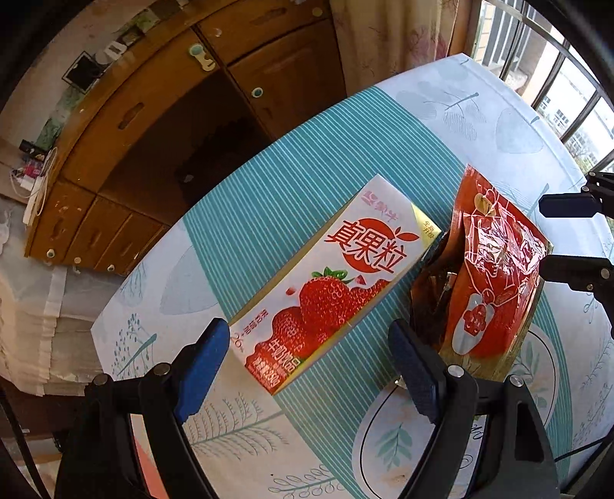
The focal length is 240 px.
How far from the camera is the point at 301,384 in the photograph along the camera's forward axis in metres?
0.154

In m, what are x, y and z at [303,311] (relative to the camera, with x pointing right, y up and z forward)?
(-0.001, -0.027, 0.122)

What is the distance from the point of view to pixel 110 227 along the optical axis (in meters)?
0.579

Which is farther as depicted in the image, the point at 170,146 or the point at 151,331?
the point at 170,146

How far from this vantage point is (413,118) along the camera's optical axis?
165 millimetres

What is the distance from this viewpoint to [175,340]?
18.5cm

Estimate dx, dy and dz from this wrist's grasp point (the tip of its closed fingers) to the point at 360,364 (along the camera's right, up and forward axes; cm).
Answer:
(3.8, -3.7, 1.7)

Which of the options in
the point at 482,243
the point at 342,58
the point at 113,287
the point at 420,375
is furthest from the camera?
the point at 113,287

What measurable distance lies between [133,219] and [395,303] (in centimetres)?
82.0

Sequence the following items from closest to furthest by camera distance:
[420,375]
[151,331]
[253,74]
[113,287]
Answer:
[420,375] < [151,331] < [253,74] < [113,287]

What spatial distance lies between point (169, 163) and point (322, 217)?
64.5 cm

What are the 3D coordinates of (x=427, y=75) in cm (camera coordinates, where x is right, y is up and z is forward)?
(12.9, 19.6, 16.8)

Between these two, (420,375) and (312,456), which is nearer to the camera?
(420,375)

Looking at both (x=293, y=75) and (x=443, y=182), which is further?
(x=293, y=75)

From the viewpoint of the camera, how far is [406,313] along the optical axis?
0.480 feet

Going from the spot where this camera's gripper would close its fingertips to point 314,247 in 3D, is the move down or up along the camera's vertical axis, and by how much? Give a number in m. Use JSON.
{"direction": "up", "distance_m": 0.041}

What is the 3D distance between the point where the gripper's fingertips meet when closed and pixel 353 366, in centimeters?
5.4

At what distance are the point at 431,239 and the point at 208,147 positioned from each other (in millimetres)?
717

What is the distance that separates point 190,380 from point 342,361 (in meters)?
0.109

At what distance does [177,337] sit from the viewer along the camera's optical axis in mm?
185

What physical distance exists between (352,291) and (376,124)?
0.147 metres

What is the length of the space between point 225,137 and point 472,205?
71.6 centimetres

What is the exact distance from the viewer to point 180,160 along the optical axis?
1.982 feet

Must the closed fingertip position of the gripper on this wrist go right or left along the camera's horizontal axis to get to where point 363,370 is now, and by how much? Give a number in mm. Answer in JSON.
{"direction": "right", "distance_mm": 40}

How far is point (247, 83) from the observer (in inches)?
19.12

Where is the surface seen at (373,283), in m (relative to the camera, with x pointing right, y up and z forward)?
(0.035, -0.012, 0.118)

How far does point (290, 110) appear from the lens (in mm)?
654
